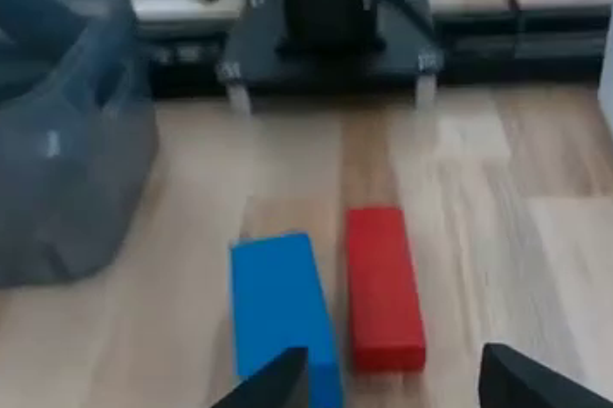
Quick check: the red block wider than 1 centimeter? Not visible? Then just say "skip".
Yes

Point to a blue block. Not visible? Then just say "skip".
286,319

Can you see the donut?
No

